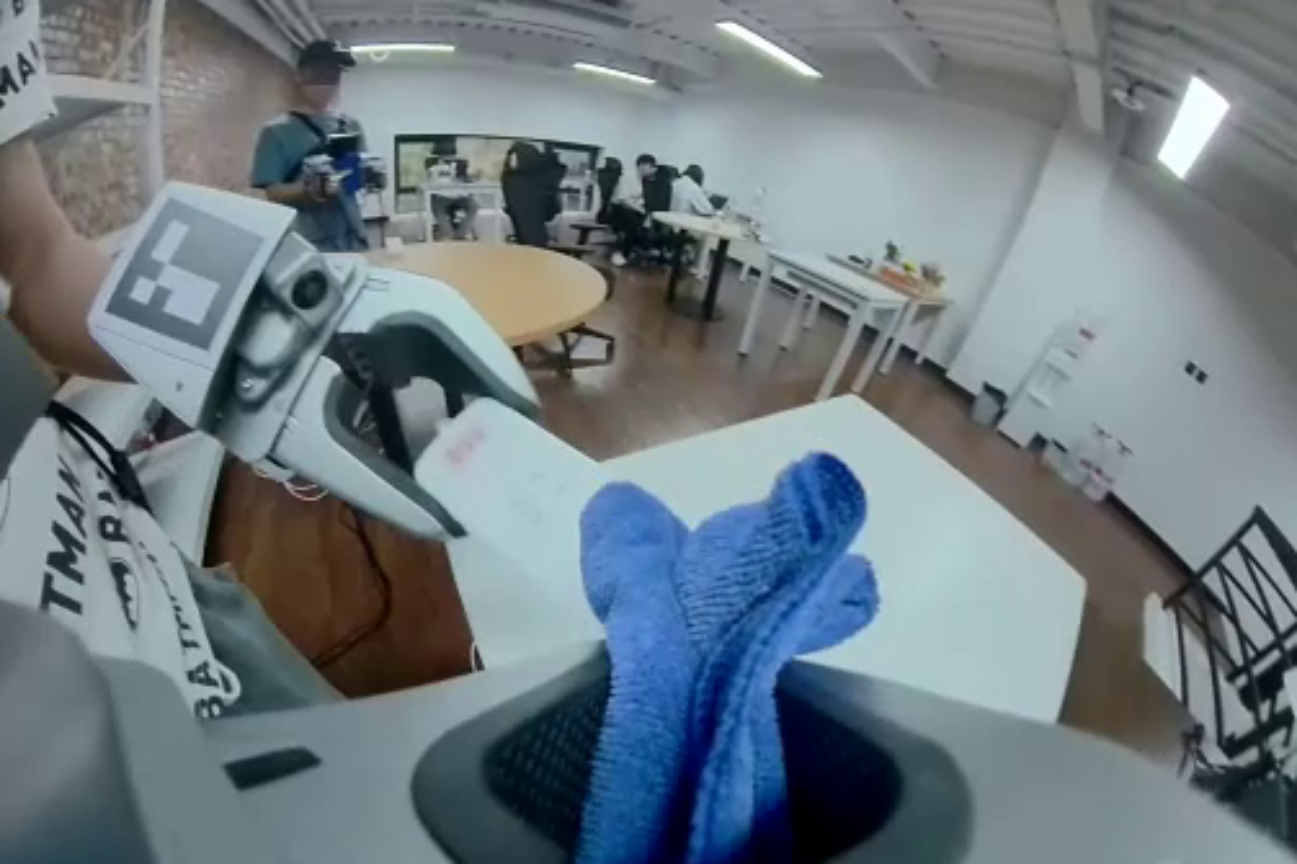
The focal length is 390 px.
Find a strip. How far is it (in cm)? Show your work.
Location: (509, 475)
Edge pixels: (487, 544), (554, 437)
Size in the image = √((554 − 487)² + (544 − 437)²) = 126 px
Physical size ≈ 5.4 cm
Distance from the camera = focal length × physical size / size in the image = 390 × 5.4 / 126 = 16.7 cm
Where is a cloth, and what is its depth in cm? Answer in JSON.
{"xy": [702, 653], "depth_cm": 8.1}
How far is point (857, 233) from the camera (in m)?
3.59
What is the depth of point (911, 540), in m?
0.49
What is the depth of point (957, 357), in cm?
310.0
